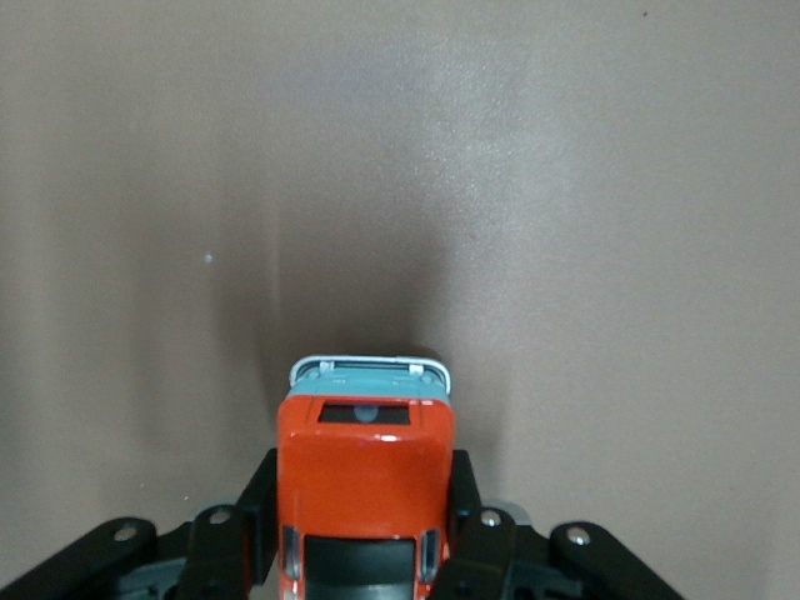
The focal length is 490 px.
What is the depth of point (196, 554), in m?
0.100
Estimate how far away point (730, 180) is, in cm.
16.2
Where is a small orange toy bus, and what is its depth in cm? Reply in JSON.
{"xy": [365, 421], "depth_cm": 12.3}
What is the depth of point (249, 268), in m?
0.159
